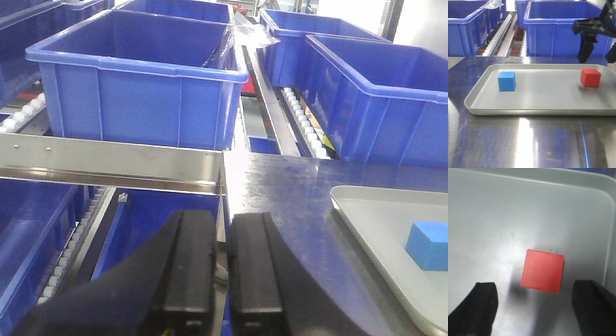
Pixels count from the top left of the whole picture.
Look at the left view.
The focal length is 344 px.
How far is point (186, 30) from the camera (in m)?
0.93
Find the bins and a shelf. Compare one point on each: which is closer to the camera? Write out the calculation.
Bins: at (139, 92), depth ≈ 57.1 cm
Shelf: at (106, 160), depth ≈ 63.2 cm
Comparison: 57.1 < 63.2
Answer: bins
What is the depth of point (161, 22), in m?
0.92
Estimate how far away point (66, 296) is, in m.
0.07
